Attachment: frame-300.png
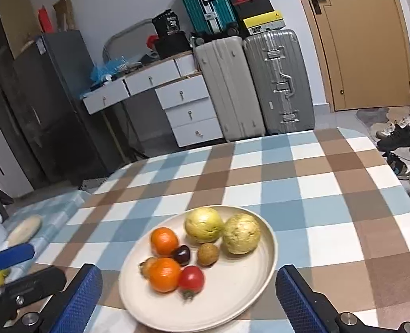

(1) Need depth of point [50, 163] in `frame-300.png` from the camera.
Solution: Close to 223.4 cm.
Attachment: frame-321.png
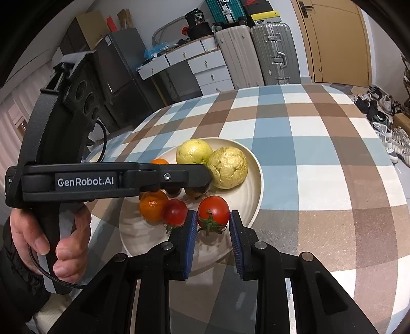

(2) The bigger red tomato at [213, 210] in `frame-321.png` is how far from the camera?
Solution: Maybe 11.8 cm.
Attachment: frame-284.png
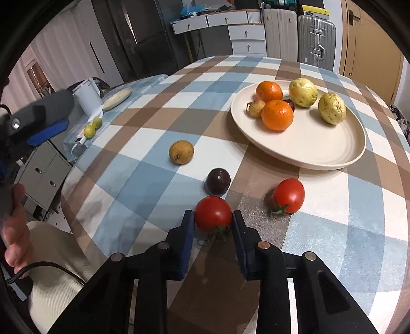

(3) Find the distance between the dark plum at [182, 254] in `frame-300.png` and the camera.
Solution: The depth is 29.2 cm.
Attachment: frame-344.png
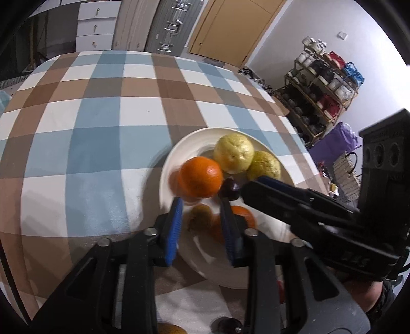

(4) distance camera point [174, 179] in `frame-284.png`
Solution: 17.5 cm, roughly.
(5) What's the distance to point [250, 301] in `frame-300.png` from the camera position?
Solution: Point [250, 301] in `frame-300.png` sits about 21.7 cm away.
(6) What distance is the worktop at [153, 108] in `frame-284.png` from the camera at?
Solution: I'd estimate 29.3 cm.
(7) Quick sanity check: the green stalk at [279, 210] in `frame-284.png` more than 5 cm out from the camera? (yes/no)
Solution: yes
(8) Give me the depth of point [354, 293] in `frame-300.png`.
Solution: Depth: 19.1 cm.
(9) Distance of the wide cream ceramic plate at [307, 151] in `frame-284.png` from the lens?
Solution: The wide cream ceramic plate at [307, 151] in `frame-284.png` sits about 16.1 cm away.
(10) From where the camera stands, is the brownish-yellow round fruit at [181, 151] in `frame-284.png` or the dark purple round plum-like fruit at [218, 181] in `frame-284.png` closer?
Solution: Going with the dark purple round plum-like fruit.
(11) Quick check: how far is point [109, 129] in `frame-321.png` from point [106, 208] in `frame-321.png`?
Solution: Just about 294.5 cm.
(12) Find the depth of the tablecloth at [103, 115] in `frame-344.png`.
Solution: Approximately 17.7 cm.
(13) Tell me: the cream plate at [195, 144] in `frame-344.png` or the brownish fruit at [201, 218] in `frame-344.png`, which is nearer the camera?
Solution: That's the brownish fruit.
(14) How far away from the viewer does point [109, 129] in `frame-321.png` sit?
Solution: It's roughly 243.0 cm from the lens.
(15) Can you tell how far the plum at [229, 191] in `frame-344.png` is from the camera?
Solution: About 15.1 cm from the camera.
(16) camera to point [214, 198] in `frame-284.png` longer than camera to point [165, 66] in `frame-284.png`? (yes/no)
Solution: no
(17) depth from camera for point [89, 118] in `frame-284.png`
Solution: Around 57.0 cm.
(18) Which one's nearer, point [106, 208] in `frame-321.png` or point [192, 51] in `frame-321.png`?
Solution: Closer: point [106, 208] in `frame-321.png`
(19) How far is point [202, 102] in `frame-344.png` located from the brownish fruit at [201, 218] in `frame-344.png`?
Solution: It comes to 21.7 cm.
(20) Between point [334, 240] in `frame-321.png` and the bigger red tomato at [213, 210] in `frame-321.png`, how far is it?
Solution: My estimate is 12.4 cm.
